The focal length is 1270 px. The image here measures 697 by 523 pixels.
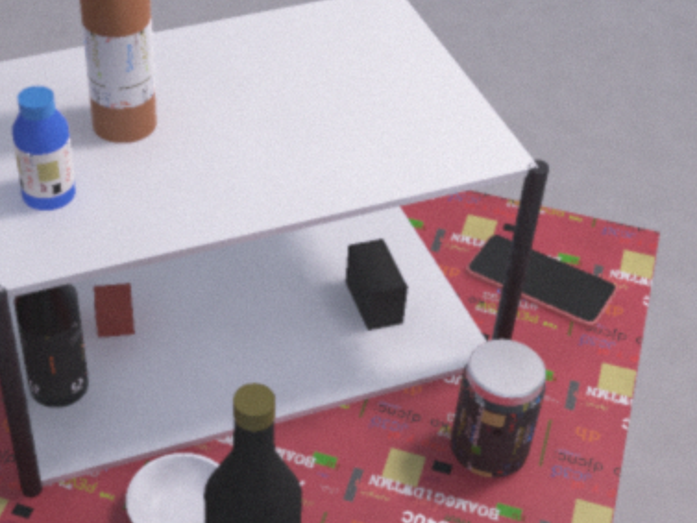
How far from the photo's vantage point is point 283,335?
1.332 meters

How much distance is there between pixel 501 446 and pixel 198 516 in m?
0.287

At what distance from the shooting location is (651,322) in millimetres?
2514

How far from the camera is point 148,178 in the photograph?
1.107 metres

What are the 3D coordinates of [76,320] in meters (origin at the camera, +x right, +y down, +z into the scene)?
(-0.257, 0.056, 1.185)

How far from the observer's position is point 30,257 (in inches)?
40.46

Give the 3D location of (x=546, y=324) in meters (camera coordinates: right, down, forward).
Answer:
(0.210, 0.067, 1.379)

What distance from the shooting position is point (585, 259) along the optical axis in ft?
4.773

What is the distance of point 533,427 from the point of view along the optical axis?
3.921ft

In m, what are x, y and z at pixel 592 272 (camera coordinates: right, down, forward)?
(0.270, 0.012, 1.441)

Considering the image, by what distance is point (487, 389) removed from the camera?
45.25 inches

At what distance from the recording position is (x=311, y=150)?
114.7 centimetres

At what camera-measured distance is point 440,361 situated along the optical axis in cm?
132.0
